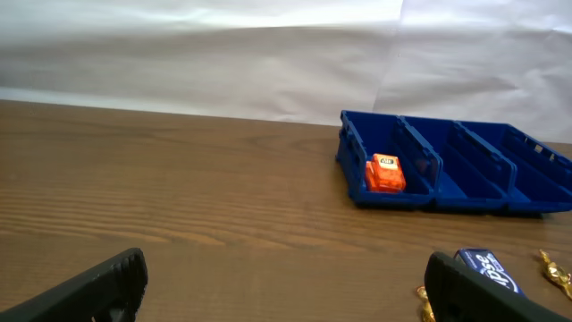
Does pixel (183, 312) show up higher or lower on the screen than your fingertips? lower
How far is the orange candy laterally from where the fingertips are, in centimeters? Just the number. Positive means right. +12.6
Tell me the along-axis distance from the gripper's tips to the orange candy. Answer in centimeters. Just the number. 28.2
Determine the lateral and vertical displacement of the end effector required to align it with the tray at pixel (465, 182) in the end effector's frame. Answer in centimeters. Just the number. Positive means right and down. +26.4, +15.3
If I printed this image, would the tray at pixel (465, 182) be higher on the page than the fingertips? yes
